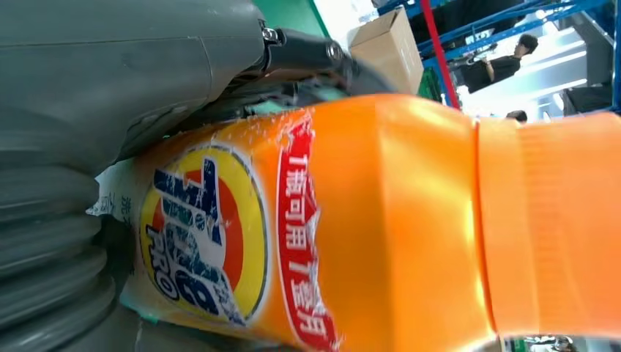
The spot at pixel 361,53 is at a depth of 84.6 cm.
